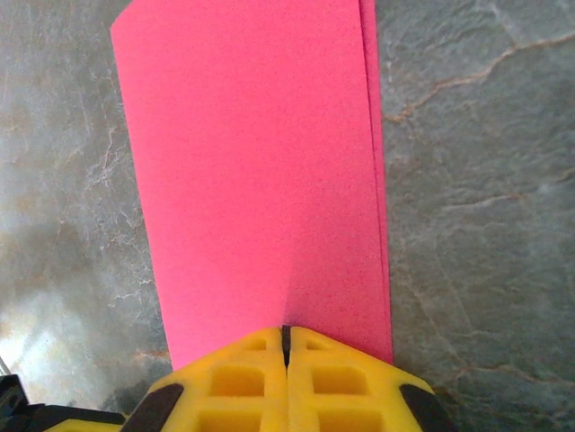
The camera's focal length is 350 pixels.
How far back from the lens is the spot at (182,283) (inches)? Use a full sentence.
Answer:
The image puts the spot at (182,283) at a depth of 5.0 inches.
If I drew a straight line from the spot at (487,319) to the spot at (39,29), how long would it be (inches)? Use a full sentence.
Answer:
The distance separating the spot at (487,319) and the spot at (39,29) is roughly 9.4 inches.
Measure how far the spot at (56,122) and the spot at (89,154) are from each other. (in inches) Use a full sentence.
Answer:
Taking depth into account, the spot at (56,122) and the spot at (89,154) are 1.9 inches apart.
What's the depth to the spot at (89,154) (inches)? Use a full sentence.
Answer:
Along the camera's viewing axis, the spot at (89,154) is 6.6 inches out.
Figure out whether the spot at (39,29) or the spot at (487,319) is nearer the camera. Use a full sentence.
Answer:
In this photo, of the spot at (487,319) and the spot at (39,29), the one closer to the camera is the spot at (487,319).
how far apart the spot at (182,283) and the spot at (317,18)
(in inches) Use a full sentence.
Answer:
The straight-line distance between the spot at (182,283) and the spot at (317,18) is 3.8 inches.
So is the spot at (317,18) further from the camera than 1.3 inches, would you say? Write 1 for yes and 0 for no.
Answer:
1
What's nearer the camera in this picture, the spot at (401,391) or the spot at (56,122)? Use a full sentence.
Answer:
Of the two, the spot at (401,391) and the spot at (56,122), the one nearest the camera is the spot at (401,391).
